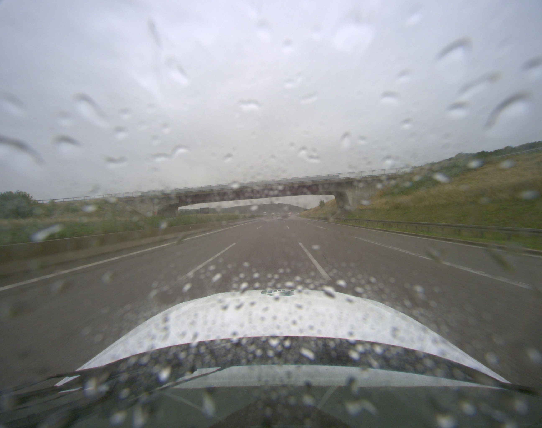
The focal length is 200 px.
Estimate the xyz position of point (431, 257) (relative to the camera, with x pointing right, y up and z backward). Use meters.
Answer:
(5.31, -1.49, -6.88)

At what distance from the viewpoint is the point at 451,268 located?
5427 millimetres

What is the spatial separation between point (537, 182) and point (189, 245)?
21.5 metres

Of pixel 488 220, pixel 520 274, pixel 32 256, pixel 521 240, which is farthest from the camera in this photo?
pixel 488 220

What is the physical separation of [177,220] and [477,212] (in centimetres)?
2325

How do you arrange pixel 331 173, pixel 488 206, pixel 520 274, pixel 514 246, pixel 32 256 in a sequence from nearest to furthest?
1. pixel 520 274
2. pixel 32 256
3. pixel 514 246
4. pixel 488 206
5. pixel 331 173

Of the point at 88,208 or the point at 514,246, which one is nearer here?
the point at 514,246

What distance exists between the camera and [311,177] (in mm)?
44161

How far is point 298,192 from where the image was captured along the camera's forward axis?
46270 millimetres

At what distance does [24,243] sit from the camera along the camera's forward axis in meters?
5.94

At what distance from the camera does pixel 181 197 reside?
49806 millimetres

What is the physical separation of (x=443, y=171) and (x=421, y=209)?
15639mm

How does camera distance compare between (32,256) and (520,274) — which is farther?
(32,256)

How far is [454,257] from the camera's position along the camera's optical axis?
672 centimetres

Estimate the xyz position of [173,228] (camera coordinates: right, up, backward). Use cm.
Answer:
(-714, -111, -1435)

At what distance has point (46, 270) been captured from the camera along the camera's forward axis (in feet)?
19.8

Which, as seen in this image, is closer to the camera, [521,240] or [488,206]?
[521,240]

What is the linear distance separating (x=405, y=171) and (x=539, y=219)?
107 ft

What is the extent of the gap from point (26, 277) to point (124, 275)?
7.77ft

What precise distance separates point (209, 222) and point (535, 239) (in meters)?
23.6

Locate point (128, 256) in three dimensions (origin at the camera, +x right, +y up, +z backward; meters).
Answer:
(-5.75, -1.67, -7.94)

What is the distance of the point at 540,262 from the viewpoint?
597 centimetres

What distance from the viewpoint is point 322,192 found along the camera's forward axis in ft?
161
